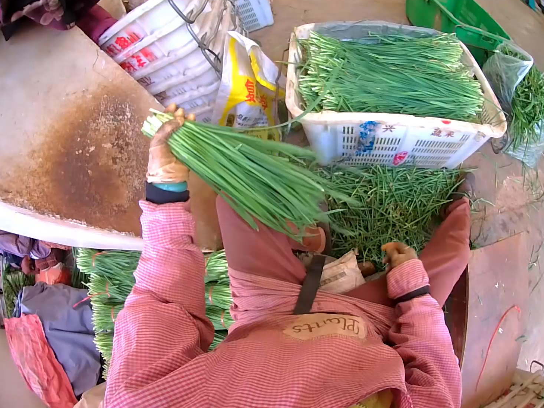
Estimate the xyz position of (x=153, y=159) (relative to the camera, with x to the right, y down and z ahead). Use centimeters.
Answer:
(-16.7, -6.3, 28.5)

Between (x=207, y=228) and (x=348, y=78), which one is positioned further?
(x=207, y=228)

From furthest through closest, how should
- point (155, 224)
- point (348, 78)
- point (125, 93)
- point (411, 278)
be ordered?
point (348, 78), point (125, 93), point (411, 278), point (155, 224)

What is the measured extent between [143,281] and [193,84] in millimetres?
541

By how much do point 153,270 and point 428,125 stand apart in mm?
651

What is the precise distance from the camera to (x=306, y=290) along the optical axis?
0.425 metres

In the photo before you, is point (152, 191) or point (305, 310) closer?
point (152, 191)

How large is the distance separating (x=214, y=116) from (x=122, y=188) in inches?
14.94

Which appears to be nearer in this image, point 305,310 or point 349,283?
point 305,310

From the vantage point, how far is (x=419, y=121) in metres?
0.443

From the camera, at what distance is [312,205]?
0.402 metres

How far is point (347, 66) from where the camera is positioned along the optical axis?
1.847ft

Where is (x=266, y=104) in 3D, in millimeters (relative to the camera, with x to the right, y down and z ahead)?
(-23, -427, 913)

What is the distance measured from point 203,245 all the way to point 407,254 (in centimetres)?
57.5

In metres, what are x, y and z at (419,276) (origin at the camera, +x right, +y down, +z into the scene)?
(0.280, 0.139, 0.350)

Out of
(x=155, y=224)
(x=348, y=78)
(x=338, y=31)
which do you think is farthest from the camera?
(x=338, y=31)

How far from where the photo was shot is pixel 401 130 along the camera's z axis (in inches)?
20.19

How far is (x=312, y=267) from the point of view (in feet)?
1.658

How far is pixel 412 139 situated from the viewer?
0.539 m

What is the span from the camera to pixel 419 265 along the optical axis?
0.367 m

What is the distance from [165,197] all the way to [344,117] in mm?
423

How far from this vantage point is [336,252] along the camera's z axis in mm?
770

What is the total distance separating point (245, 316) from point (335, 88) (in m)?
0.598
